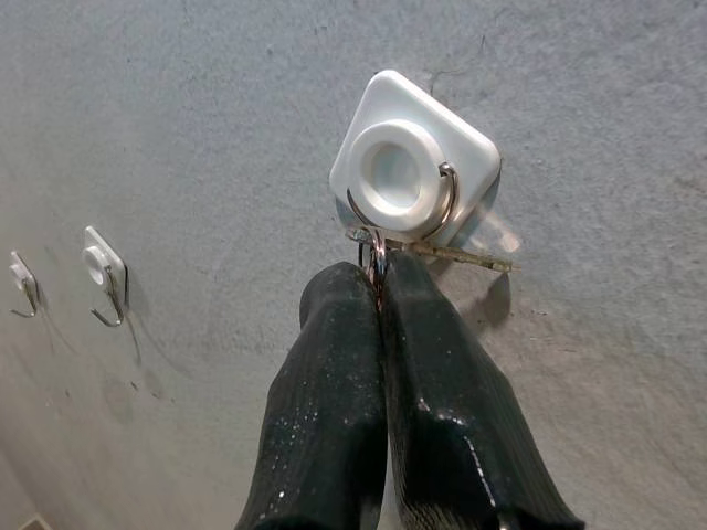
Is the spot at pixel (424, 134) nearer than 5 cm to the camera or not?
No.
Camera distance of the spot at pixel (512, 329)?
About 12.4 cm from the camera.
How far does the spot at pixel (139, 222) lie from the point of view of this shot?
Maybe 24.3 cm.
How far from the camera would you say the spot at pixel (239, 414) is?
24.8 cm or so.
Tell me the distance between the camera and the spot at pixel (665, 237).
Maybe 9.3 cm.
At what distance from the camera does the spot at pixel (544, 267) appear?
About 11.2 cm from the camera.
